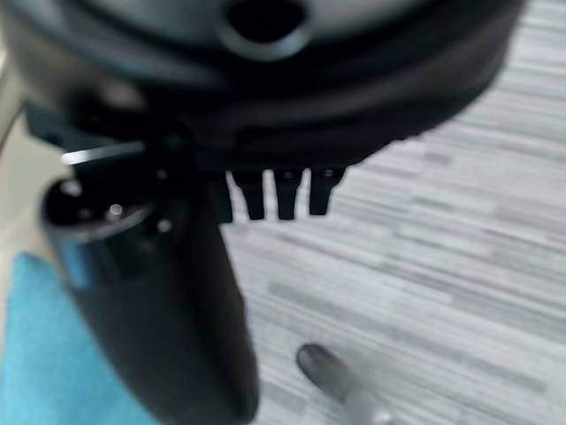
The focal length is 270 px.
Prompt: What distance is the spot at pixel (300, 159) from the camera at?
A) 69 mm B) 137 mm
Response: A)

Prompt: For this image, determine the depth of the spot at pixel (458, 305).
A) 396 mm B) 555 mm
Response: B)

Prompt: Which one is more distant from the lens: the spot at pixel (208, 390) or the spot at pixel (444, 271)?
A) the spot at pixel (444, 271) B) the spot at pixel (208, 390)
Response: A)

Prompt: Which would the camera see as farther away: the spot at pixel (556, 320) or the spot at pixel (208, 400)?
A) the spot at pixel (208, 400) B) the spot at pixel (556, 320)
Response: B)

Prompt: Not the pixel distance, the real one: how far is the spot at pixel (458, 305) from the spot at pixel (300, 159)?
A) 634 mm B) 1298 mm
Response: A)

